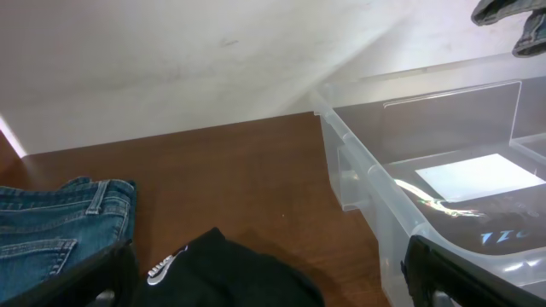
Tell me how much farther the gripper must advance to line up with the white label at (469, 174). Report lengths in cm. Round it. 24
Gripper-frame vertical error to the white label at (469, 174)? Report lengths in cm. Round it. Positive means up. -11
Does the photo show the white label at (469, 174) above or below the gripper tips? above
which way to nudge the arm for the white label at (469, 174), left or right right
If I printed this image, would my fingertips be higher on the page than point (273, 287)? yes
